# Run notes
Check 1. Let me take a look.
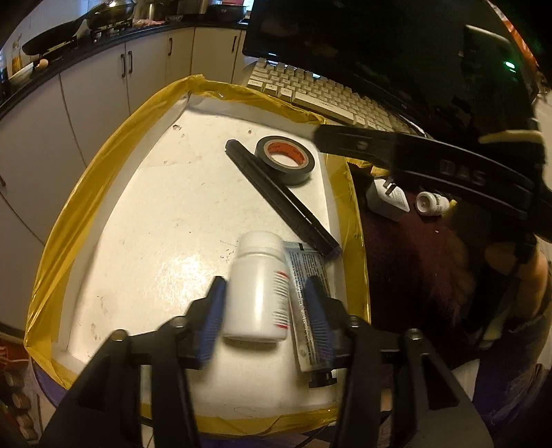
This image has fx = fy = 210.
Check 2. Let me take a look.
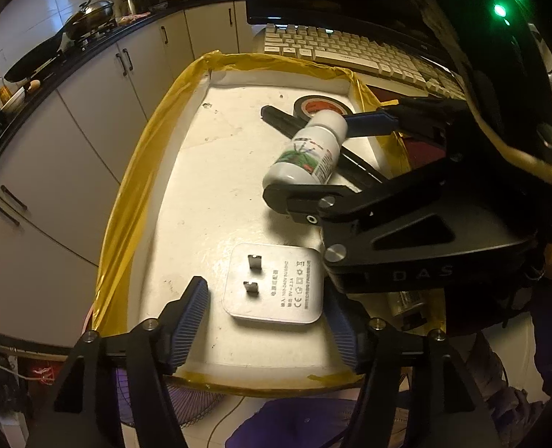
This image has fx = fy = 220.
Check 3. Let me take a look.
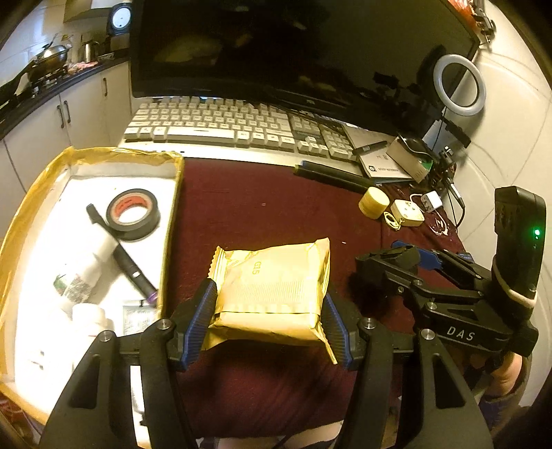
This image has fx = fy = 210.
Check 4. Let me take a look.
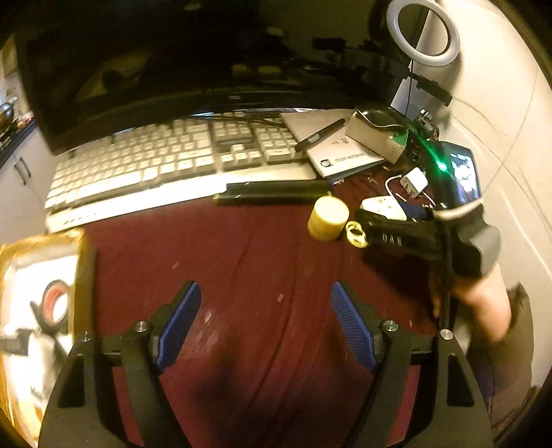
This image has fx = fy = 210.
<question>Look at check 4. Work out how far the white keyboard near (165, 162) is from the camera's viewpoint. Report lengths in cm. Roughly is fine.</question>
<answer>25</answer>
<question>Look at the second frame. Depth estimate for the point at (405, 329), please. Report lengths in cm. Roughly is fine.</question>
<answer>11</answer>
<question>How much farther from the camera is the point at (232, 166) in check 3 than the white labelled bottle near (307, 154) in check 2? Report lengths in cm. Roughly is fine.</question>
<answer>17</answer>
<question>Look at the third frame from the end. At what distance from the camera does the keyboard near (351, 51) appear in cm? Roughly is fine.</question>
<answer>27</answer>
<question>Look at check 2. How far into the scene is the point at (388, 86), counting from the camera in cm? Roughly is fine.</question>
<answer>26</answer>
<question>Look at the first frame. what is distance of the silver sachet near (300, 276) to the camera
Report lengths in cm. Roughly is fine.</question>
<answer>13</answer>
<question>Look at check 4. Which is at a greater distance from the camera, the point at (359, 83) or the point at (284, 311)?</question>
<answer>point at (359, 83)</answer>
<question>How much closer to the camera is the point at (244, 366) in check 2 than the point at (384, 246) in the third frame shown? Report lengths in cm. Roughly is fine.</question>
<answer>15</answer>
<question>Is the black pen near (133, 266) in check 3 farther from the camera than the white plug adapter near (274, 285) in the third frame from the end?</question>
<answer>yep</answer>
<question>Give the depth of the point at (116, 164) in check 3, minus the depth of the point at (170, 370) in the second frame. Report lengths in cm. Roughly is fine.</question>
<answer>15</answer>
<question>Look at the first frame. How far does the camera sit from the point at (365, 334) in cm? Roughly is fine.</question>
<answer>7</answer>
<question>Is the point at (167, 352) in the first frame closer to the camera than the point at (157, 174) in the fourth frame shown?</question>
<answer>yep</answer>
